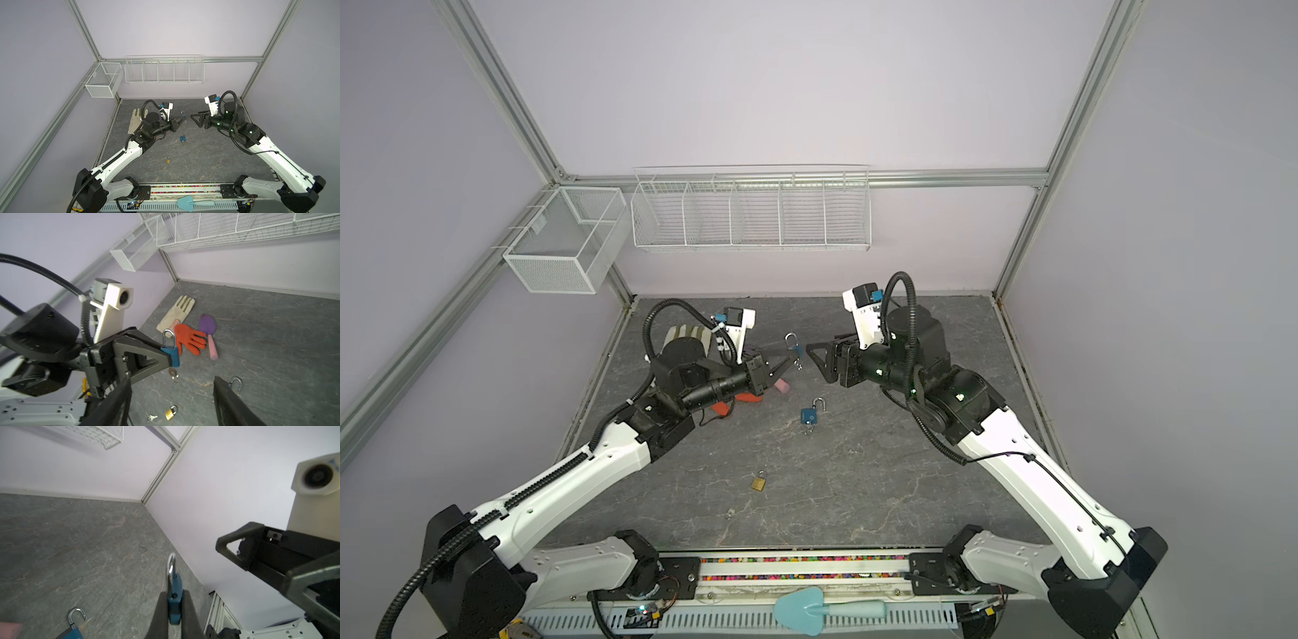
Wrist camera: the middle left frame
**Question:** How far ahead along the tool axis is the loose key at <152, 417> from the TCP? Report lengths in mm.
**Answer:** Close to 164mm.

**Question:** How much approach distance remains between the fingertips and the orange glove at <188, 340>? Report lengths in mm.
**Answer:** 354mm along the approach axis.

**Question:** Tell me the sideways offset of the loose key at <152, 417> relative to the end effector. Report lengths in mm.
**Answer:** 65mm left or so.

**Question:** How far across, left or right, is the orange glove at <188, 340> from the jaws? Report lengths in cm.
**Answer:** It comes to 7.6cm right.

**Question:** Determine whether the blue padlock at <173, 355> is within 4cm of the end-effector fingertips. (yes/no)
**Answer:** No

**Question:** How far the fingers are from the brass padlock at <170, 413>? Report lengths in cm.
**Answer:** 39.7cm.

